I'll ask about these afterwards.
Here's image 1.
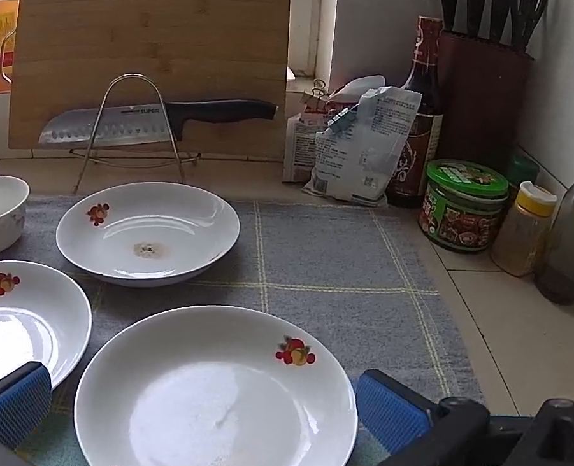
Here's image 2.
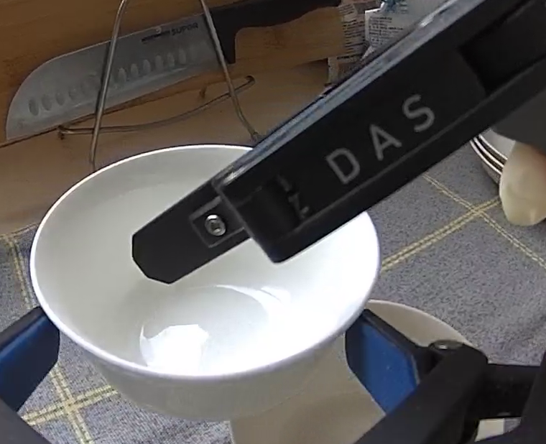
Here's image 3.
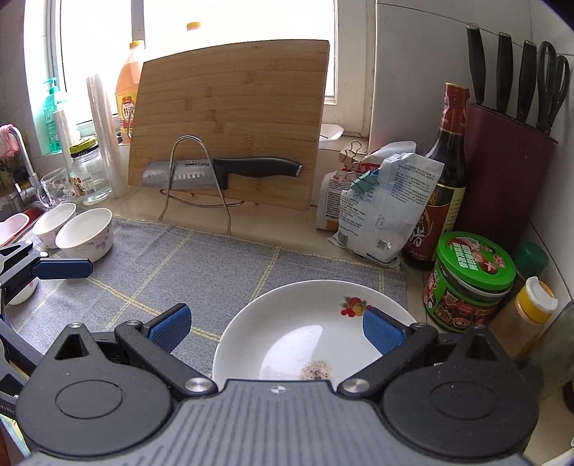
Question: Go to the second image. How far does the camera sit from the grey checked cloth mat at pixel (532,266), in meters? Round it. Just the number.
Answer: 0.33

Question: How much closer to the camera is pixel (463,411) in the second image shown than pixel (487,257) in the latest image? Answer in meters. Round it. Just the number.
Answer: 0.14

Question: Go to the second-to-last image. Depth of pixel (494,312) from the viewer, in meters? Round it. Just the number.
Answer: 0.30

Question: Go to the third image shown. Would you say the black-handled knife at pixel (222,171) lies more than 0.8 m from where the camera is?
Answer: nope

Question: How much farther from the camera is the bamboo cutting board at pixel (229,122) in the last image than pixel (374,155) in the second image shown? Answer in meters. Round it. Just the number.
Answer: 0.27

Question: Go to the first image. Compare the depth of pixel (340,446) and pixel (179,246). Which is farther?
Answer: pixel (179,246)

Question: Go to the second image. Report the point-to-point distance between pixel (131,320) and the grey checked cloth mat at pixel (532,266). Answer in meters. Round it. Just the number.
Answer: 0.28

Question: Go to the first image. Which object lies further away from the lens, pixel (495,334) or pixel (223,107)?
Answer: pixel (223,107)

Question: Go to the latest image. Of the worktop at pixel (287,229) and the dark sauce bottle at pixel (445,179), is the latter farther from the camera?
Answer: nope

